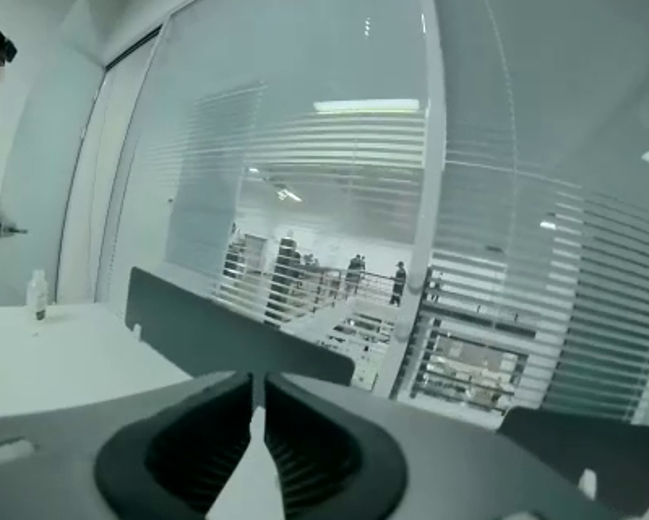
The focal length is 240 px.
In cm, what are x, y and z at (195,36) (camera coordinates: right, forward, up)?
(-50.7, 74.8, 101.5)

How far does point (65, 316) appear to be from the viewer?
0.569 meters

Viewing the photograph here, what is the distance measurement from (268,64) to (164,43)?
85.8cm

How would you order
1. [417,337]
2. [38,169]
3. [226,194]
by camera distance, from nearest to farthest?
[417,337]
[226,194]
[38,169]

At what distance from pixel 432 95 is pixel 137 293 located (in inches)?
40.61

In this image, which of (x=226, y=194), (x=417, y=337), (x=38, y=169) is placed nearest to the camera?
(x=417, y=337)

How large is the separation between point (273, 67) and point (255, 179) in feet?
1.211

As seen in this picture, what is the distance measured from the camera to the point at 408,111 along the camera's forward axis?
0.497m

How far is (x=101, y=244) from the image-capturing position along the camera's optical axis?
81.3 centimetres

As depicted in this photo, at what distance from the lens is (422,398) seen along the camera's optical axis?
440 millimetres

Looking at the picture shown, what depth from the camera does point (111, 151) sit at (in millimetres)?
909

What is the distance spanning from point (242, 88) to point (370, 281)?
0.680 meters

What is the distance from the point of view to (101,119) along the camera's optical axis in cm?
102.3

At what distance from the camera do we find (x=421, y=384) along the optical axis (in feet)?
1.458

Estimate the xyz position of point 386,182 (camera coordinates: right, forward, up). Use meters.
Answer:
(0.133, 0.505, 0.156)

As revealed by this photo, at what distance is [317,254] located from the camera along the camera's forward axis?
0.538 m

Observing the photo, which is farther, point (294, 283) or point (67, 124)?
point (67, 124)

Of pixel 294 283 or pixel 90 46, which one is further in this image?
pixel 90 46

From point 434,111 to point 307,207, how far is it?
34.4 centimetres

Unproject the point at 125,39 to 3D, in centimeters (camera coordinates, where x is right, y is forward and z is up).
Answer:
(-132.3, 99.8, 164.8)

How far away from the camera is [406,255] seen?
48.0 cm

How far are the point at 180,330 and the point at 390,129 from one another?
0.748 metres
